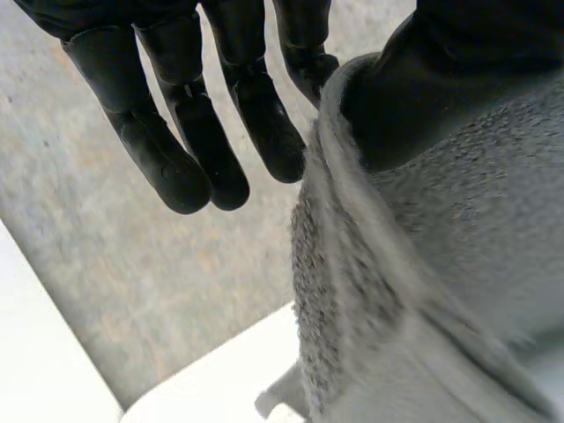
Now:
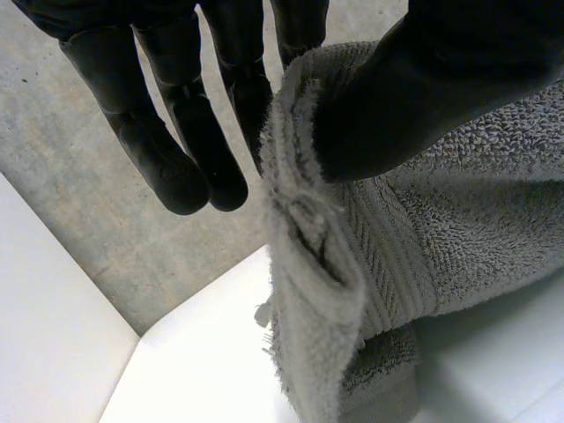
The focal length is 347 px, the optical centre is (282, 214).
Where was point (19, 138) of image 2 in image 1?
[32, 198]
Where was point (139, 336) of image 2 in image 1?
[124, 409]
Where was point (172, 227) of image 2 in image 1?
[171, 296]
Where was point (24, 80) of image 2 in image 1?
[46, 143]
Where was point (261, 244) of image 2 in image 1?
[260, 317]
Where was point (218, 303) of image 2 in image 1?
[211, 386]
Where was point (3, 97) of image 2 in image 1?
[23, 158]
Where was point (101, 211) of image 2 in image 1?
[102, 274]
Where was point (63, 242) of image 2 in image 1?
[58, 304]
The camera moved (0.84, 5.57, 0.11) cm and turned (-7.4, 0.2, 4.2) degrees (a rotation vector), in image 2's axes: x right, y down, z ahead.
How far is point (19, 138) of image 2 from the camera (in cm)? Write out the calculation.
In image 1: (32, 198)
Lens distortion: small
Corrected for the turn = (32, 198) rotated by (7.4, -0.2, -4.2) degrees = (25, 171)
Shift in y = 171 − 138 = 33 px
Pixels from centre = 171 − 214 = -43 px
Depth = (focal length × move down − pixels from centre × move ahead) / shift = (347 × 5.57 − (-43) × 0.11) / 33 = (1932.79 − (-4.73)) / 33 = 1937.52 / 33 = 58.7 cm
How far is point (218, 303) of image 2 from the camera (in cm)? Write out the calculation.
In image 1: (211, 386)
Lens distortion: small
Corrected for the turn = (211, 386) rotated by (7.4, -0.2, -4.2) degrees = (224, 338)
Shift in y = 338 − 303 = 35 px
Pixels from centre = 338 − 214 = 124 px
Depth = (focal length × move down − pixels from centre × move ahead) / shift = (347 × 5.57 − 124 × 0.11) / 35 = (1932.79 − 13.64) / 35 = 1919.15 / 35 = 54.8 cm
